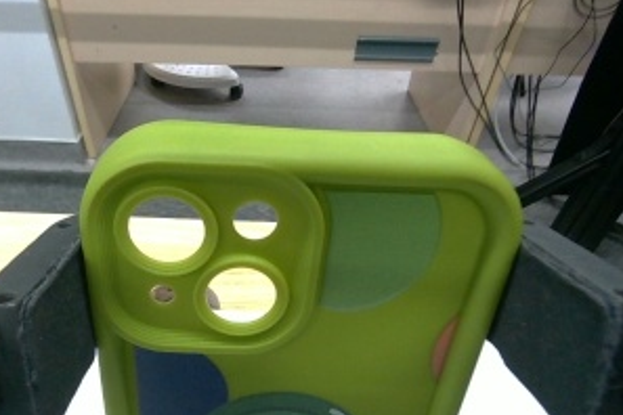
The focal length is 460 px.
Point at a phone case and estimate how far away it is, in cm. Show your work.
Location: (321, 374)
Edges: (91, 289), (500, 289)
Size in the image = 500 - 91 = 409 px
Physical size ≈ 7.2 cm
Distance = focal length × physical size / size in the image = 460 × 7.2 / 409 = 8.1 cm
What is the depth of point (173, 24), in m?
1.20
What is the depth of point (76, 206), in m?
1.34
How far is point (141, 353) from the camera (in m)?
0.09
